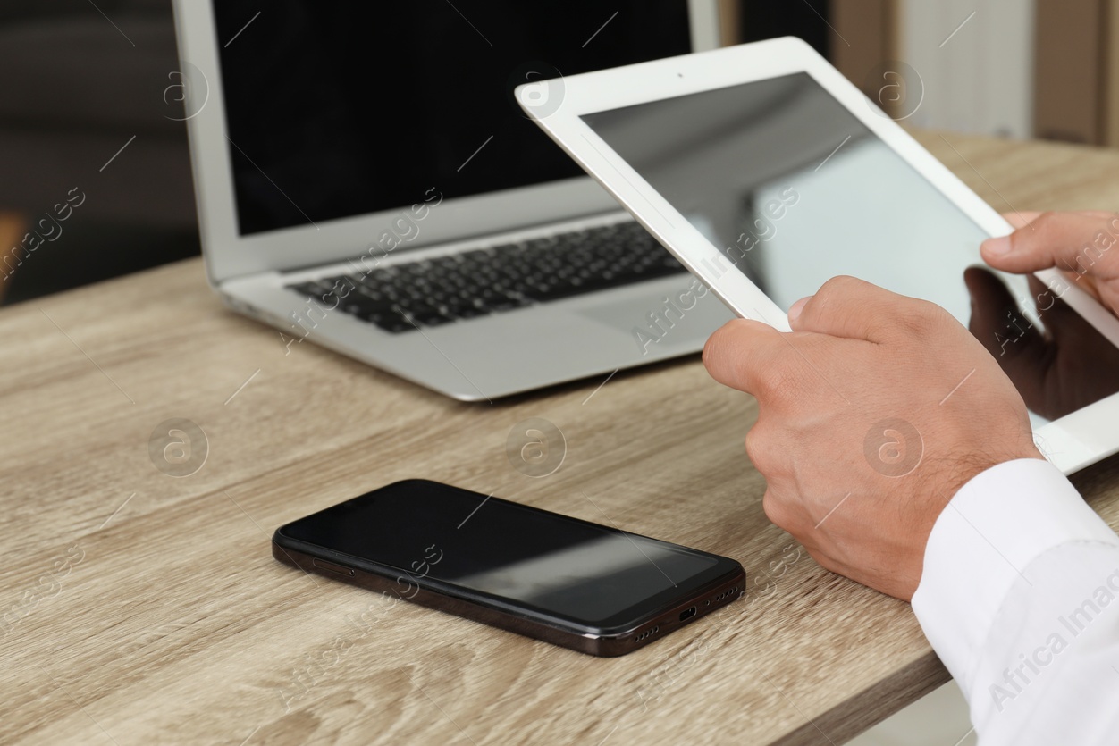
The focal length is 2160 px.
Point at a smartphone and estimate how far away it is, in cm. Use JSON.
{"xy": [509, 565], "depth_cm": 69.6}
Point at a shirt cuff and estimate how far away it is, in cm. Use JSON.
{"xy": [993, 553], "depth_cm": 67.0}
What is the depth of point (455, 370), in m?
0.85
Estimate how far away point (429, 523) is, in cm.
72.7
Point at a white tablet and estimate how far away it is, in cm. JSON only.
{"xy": [843, 209], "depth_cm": 81.2}
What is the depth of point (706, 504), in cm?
75.1
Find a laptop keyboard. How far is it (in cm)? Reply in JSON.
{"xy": [498, 276], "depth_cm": 95.7}
